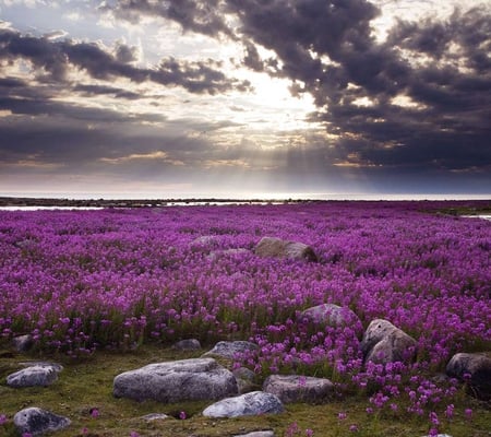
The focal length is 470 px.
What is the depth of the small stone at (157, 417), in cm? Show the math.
Endpoints: (142, 418), (168, 415)
Real size ≈ 26.7 cm
Size in the image = √((168 − 142)² + (418 − 415)²) = 26 px
Depth = focal length × real size ÷ size in the image = 470 × 26.7 ÷ 26 = 482.7 cm
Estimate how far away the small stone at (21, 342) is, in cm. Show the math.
Endpoints: (13, 342), (32, 341)
Real size ≈ 29.9 cm
Size in the image = √((32 − 13)² + (342 − 341)²) = 19 px
Depth = focal length × real size ÷ size in the image = 470 × 29.9 ÷ 19 = 739.6 cm
